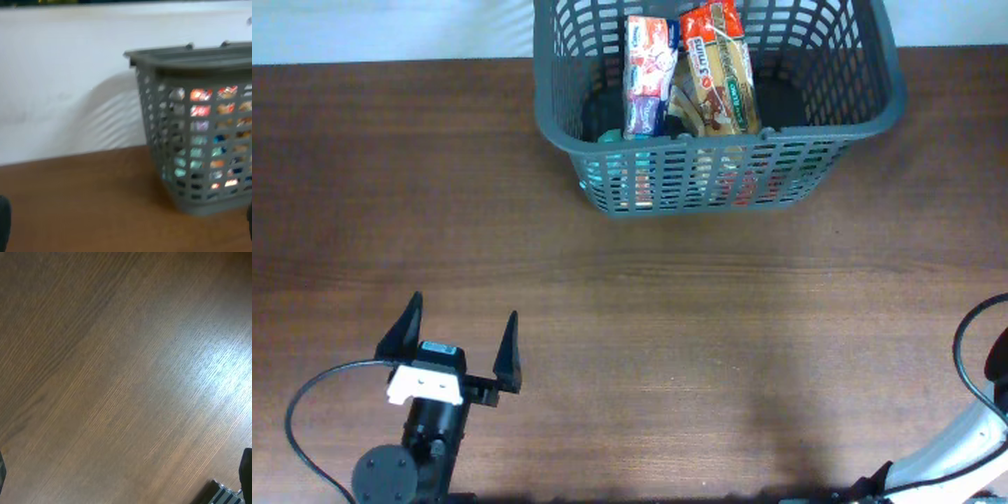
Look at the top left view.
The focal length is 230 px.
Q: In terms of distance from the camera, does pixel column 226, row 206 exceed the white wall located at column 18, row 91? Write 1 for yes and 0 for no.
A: 0
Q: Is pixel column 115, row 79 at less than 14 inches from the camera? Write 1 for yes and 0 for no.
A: 0
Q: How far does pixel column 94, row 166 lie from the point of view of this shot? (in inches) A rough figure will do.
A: 24
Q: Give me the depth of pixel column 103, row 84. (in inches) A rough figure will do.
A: 24
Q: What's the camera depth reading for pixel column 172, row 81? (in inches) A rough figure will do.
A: 12
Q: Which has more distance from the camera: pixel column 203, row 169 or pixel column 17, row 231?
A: pixel column 17, row 231
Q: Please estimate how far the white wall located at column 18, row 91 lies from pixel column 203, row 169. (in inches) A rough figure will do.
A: 19
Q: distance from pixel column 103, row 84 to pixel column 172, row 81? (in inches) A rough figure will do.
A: 14
